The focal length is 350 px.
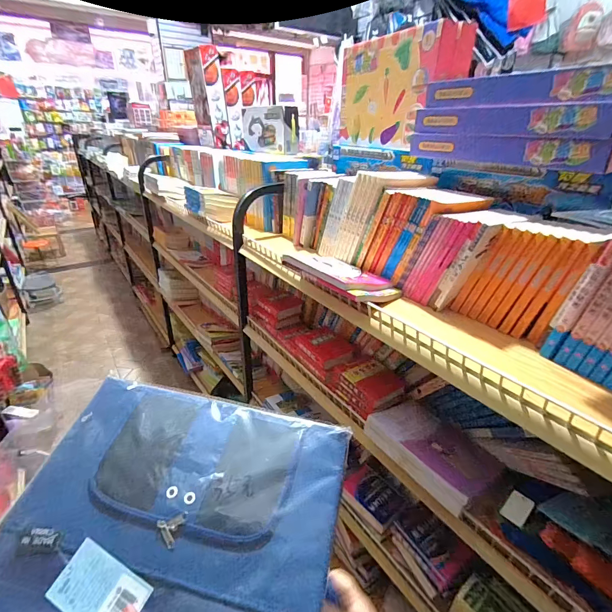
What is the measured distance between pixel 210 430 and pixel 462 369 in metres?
0.395

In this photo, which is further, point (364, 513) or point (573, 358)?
point (364, 513)

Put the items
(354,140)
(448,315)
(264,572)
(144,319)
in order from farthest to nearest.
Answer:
(144,319) → (354,140) → (448,315) → (264,572)

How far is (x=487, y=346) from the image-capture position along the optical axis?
629mm

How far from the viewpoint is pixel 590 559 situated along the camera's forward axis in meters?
0.499

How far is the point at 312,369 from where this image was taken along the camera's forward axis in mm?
961

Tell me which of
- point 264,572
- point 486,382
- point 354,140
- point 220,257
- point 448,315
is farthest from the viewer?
point 220,257

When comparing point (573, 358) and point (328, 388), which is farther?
point (328, 388)

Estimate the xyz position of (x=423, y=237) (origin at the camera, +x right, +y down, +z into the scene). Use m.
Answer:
(0.236, -0.138, 0.698)

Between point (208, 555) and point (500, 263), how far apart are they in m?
0.622

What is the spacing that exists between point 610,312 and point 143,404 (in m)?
0.649

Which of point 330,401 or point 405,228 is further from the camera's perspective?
point 330,401

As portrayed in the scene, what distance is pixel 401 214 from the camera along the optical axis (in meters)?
0.738

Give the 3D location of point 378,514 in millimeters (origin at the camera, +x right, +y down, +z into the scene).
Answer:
(190, 543, 902)

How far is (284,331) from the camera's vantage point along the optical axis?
1159 mm

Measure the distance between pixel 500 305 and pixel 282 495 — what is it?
1.719 ft

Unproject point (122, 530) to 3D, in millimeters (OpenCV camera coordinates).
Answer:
(-180, 219, 339)

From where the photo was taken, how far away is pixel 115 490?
0.362 meters

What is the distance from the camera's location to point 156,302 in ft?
8.824

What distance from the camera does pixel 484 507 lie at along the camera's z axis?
614mm

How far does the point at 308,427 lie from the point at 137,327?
2.456 m

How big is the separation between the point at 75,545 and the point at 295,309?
0.901m

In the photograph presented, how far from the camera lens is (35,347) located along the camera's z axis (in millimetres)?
2304
